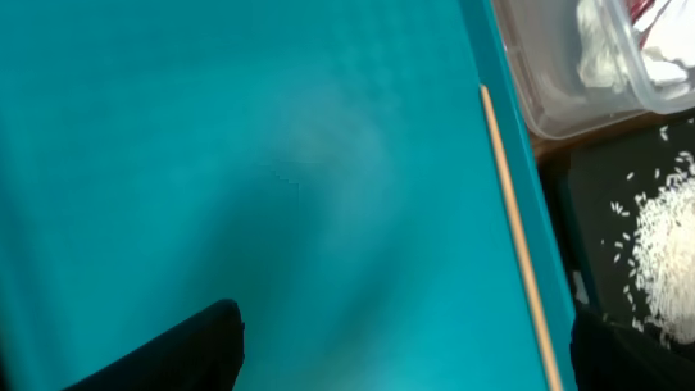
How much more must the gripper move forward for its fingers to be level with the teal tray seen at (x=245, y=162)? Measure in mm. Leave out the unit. 154
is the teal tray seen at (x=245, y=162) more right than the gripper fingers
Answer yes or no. no
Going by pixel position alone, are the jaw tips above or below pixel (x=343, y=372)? above
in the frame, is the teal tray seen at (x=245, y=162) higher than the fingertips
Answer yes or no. yes
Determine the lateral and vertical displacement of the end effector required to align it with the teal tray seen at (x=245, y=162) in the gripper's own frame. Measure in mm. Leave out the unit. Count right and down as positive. [-96, 30]
